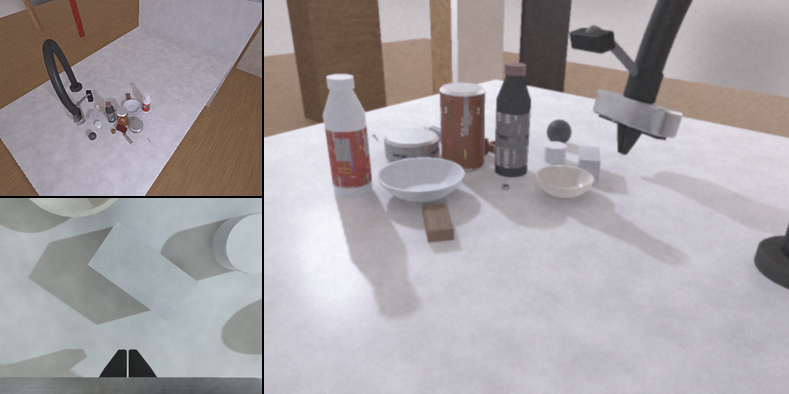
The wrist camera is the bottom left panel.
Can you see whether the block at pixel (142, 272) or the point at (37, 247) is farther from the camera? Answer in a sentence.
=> Depth comparison of the block at pixel (142, 272) and the point at (37, 247): the farther is the point at (37, 247).
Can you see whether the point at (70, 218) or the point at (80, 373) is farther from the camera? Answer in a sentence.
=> Depth comparison of the point at (70, 218) and the point at (80, 373): the farther is the point at (80, 373).
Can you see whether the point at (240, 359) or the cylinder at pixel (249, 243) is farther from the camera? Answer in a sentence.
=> Depth comparison of the point at (240, 359) and the cylinder at pixel (249, 243): the farther is the point at (240, 359).
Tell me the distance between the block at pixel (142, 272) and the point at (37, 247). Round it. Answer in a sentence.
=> Measured in 3D, the distance from the block at pixel (142, 272) to the point at (37, 247) is 9 centimeters.
